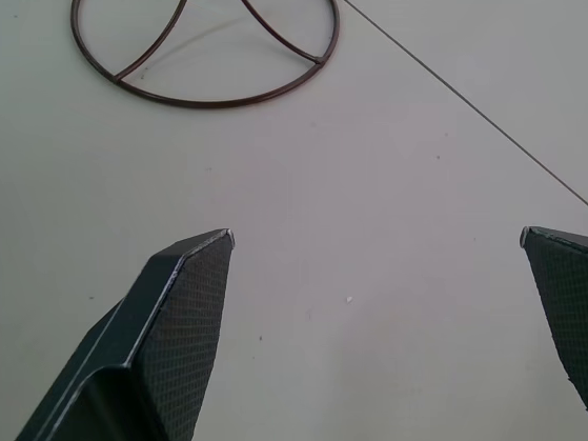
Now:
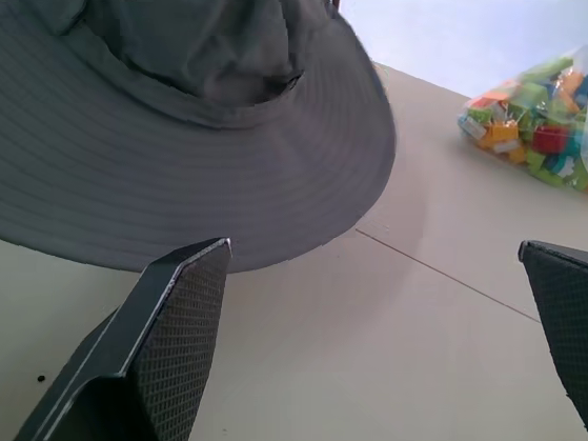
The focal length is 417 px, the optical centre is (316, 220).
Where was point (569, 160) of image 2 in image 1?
out of view
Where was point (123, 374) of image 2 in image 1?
on the gripper
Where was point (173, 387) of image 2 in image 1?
on the gripper
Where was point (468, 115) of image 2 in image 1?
out of view
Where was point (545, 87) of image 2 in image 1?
out of view
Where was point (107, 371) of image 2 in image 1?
on the gripper
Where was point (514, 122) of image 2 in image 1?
out of view
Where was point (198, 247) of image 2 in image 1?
on the gripper
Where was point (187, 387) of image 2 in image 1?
on the gripper
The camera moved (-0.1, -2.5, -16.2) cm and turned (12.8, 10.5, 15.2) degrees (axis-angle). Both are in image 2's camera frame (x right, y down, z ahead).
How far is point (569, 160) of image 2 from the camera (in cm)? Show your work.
Match in image 1: out of view, so can't triangulate
Estimated depth: about 48.8 cm
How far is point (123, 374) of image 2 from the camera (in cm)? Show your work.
Match in image 1: it moves with the camera, so can't triangulate
Estimated depth: about 5.7 cm
